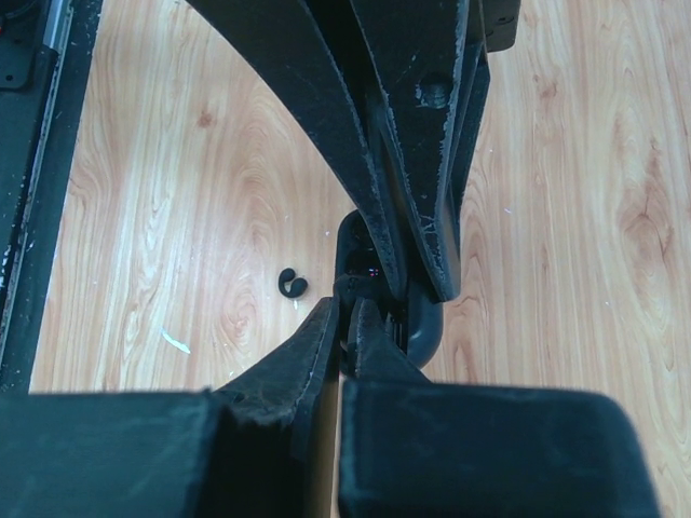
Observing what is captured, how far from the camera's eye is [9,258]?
40.8 centimetres

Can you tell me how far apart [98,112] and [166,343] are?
232mm

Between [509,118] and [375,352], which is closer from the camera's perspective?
[375,352]

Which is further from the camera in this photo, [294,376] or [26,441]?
[294,376]

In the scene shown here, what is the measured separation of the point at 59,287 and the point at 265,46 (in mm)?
392

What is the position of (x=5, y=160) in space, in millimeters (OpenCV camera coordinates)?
(-309, -90, 427)

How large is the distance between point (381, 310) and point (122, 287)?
1.070 feet

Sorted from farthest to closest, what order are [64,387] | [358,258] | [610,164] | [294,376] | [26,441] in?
1. [610,164]
2. [64,387]
3. [358,258]
4. [294,376]
5. [26,441]

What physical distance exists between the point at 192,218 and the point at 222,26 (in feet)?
1.168

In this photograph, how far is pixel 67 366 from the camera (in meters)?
0.388

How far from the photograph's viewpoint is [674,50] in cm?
50.0

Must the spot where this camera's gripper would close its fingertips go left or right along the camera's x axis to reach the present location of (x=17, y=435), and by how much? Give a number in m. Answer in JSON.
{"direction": "left", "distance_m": 0.022}

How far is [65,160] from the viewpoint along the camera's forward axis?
435 mm

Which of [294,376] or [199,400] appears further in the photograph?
[294,376]

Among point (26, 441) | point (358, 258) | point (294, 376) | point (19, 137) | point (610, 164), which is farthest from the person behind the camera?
point (610, 164)

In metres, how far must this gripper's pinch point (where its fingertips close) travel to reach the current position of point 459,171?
0.061

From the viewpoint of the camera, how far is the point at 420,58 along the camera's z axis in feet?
0.299

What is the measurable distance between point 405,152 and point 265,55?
0.039 metres

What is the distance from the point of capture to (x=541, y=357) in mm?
410

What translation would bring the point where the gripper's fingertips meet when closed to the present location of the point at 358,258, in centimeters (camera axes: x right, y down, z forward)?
(0.6, -1.7, 1.8)

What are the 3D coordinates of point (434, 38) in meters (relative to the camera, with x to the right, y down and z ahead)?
(0.017, -0.042, 0.086)

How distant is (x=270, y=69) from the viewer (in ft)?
0.320

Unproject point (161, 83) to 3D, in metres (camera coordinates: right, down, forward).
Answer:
(-0.179, -0.172, 0.455)

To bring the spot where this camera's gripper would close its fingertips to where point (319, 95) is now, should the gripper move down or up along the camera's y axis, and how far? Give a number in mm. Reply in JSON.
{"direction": "up", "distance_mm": 54}

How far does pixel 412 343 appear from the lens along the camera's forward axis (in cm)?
14.5

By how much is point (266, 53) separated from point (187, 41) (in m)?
0.439

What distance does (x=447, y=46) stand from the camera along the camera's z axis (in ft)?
0.288
